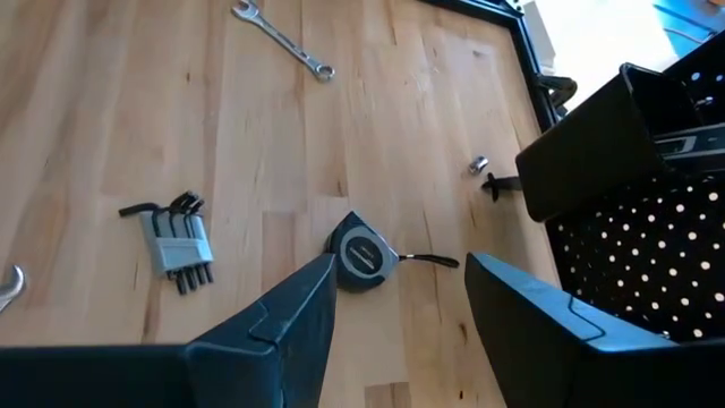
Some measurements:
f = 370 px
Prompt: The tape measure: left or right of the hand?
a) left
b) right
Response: a

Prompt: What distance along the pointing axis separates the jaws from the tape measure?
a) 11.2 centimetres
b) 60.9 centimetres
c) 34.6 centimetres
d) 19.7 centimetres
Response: d

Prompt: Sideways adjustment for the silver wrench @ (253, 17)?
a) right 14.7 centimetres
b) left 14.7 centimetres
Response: b

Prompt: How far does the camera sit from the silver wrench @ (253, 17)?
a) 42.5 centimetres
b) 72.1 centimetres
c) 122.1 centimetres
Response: a

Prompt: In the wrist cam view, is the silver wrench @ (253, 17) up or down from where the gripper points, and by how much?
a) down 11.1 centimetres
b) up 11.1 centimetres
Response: b

